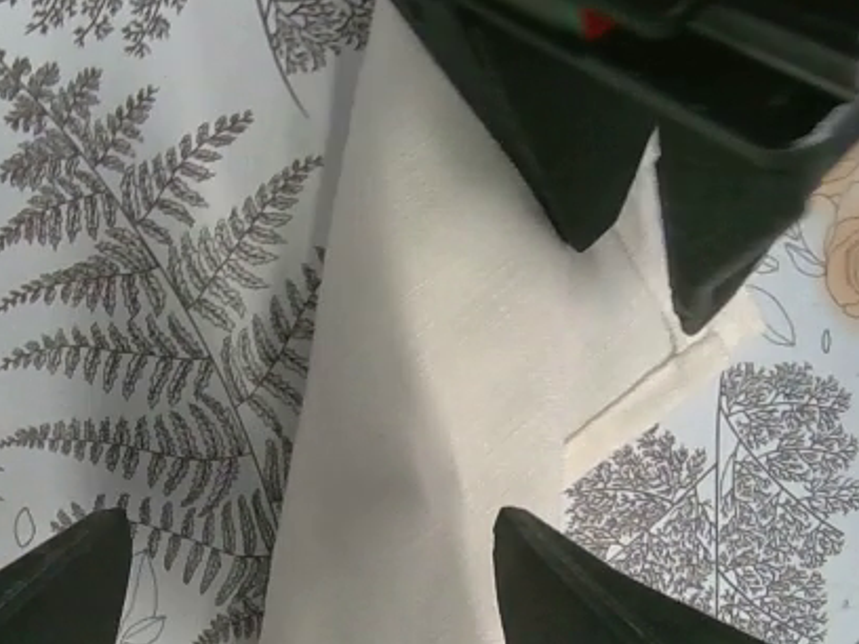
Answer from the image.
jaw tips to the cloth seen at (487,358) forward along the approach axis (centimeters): 4.1
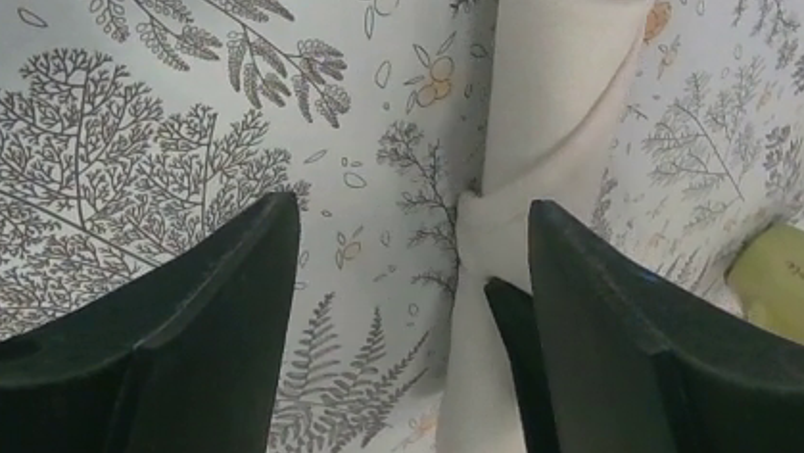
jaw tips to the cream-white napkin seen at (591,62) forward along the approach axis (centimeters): 7.0
